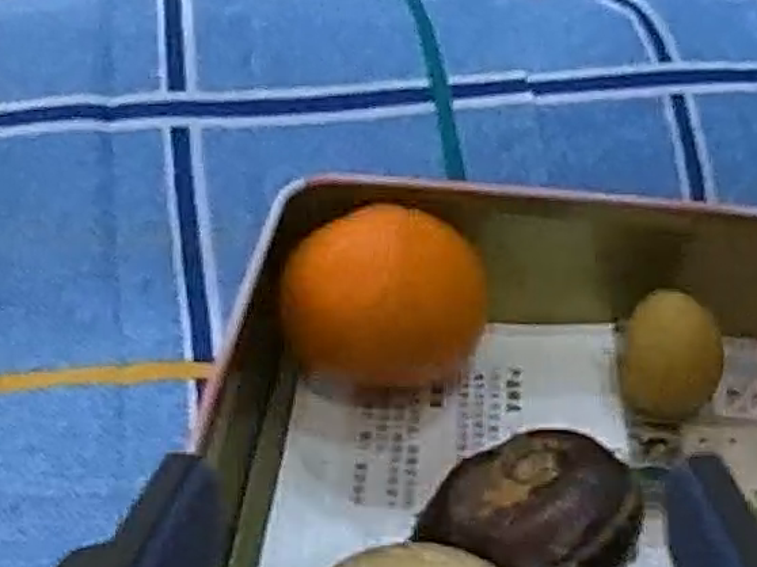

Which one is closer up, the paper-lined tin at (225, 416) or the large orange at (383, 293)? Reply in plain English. In this photo, of the paper-lined tin at (225, 416) and the large orange at (383, 293), the one closer to the camera is the paper-lined tin.
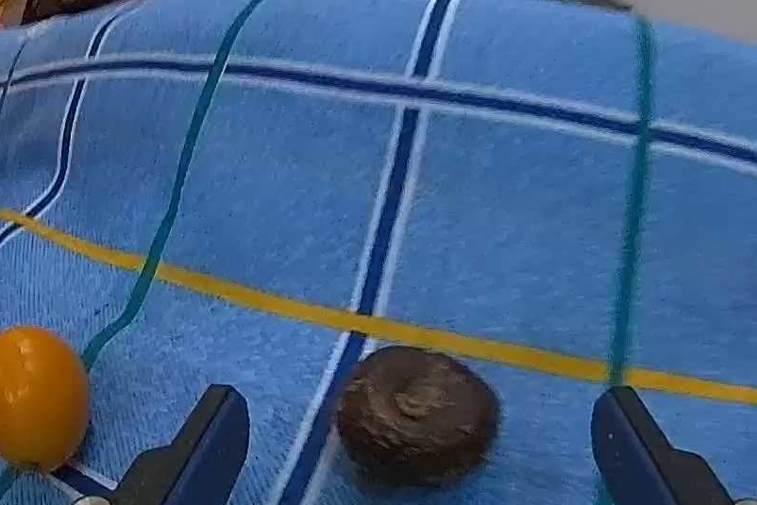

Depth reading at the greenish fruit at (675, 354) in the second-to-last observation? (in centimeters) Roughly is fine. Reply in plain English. The depth at the greenish fruit at (675, 354) in the second-to-last observation is 19 centimetres.
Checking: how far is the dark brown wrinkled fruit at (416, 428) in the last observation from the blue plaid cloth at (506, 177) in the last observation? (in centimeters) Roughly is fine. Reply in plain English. Going straight from the dark brown wrinkled fruit at (416, 428) in the last observation to the blue plaid cloth at (506, 177) in the last observation covers 9 centimetres.
